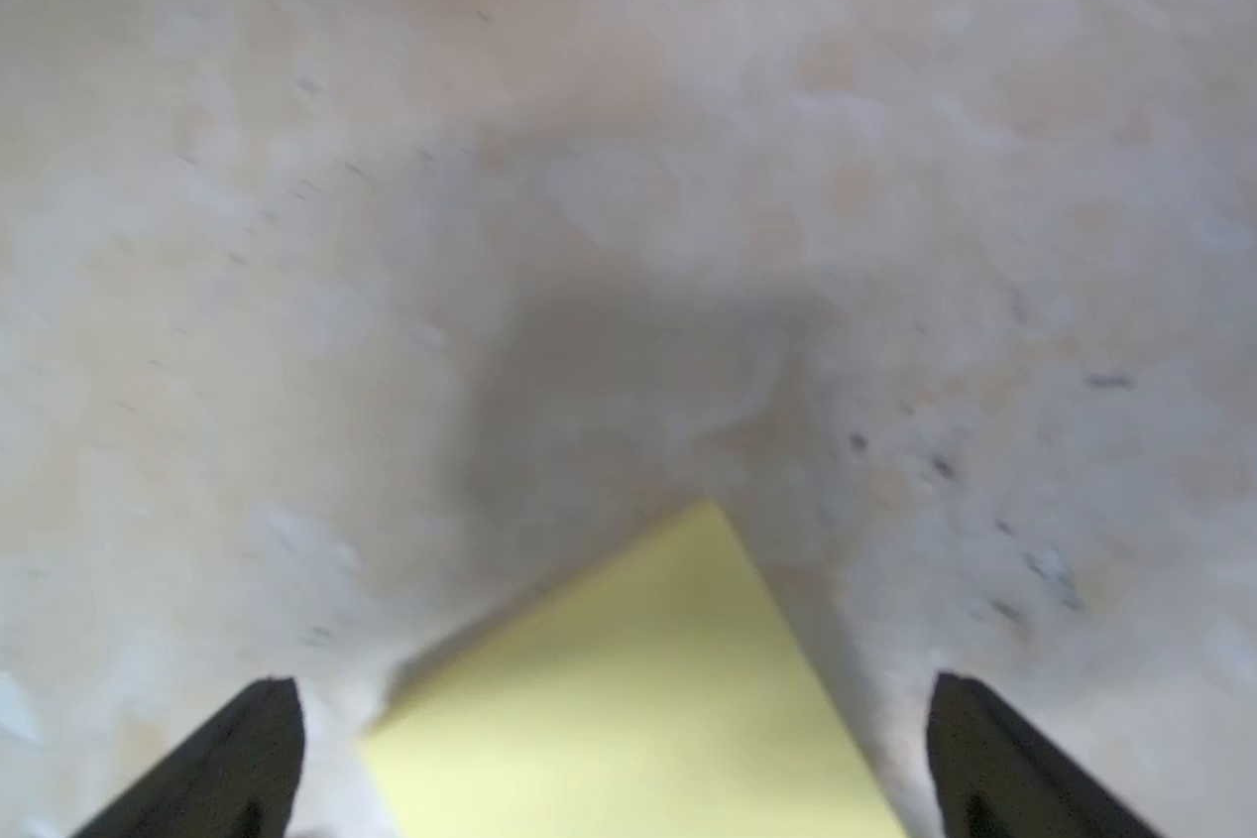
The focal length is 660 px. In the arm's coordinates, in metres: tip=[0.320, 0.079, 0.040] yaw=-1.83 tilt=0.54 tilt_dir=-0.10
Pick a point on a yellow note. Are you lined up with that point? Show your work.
Yellow note: pixel (644, 767)
Spot straight below the gripper: (616, 635)
Gap right in the picture ≈ 0.005 m
Gap up in the picture ≈ -0.022 m
Picture right, in the arm's axes = (cos(yaw), sin(yaw)) = (cos(-1.83), sin(-1.83)) = (-0.256, -0.967)
Picture up, in the arm's axes = (-sin(yaw), cos(yaw)) = (0.967, -0.256)
Move = gap right * picture right + gap up * picture up = 0.005 * (-0.256, -0.967) + (-0.022) * (0.967, -0.256) = (-0.023, 0.001) m
Goal = tip + move = (0.320, 0.079) + (-0.023, 0.001) = (0.297, 0.080) m
Length of the move = sqrt((-0.023)^2 + 0.001^2) = 0.023 m
Lined up (within 0.02 m)? 0.023 >= 0.02, so no
